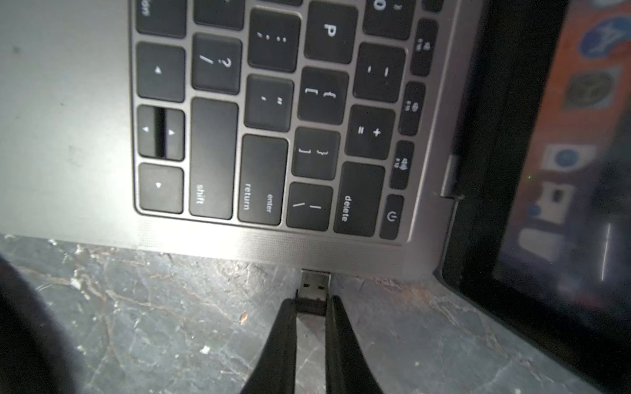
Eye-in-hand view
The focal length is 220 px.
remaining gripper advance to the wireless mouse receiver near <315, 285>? It's 0.3 inches.
